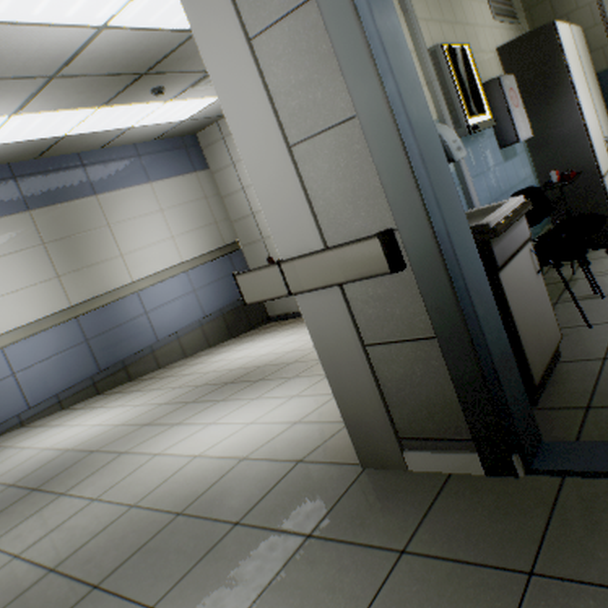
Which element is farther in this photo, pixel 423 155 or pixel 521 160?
pixel 521 160

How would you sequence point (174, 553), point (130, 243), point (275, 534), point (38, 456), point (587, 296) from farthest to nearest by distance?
point (130, 243) → point (38, 456) → point (587, 296) → point (174, 553) → point (275, 534)

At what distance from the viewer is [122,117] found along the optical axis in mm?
7080

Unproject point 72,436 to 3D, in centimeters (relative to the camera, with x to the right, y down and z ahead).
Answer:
(-231, 130, 574)

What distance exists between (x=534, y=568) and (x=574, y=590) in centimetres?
15

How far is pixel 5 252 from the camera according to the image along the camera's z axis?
736cm

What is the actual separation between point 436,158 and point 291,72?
0.72 m

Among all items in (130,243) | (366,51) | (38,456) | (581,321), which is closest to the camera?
(366,51)

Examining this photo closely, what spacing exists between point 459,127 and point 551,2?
3250 mm

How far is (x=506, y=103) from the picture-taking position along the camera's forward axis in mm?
4104

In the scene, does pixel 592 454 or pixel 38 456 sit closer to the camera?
pixel 592 454

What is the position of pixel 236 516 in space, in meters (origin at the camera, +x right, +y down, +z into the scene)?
(-0.32, 1.06, 2.84)

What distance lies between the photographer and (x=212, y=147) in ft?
31.8

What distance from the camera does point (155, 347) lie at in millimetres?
8698

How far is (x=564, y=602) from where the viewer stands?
62.1 inches

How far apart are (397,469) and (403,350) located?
653mm

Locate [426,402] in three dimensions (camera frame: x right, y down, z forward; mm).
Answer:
(564, 430, 2357)

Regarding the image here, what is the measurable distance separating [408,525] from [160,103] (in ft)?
21.1

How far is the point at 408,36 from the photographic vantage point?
341 centimetres

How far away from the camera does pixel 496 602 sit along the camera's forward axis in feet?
5.52

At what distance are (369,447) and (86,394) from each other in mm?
6226

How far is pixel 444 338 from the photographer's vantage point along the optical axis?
2134mm

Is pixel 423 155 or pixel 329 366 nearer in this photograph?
pixel 423 155
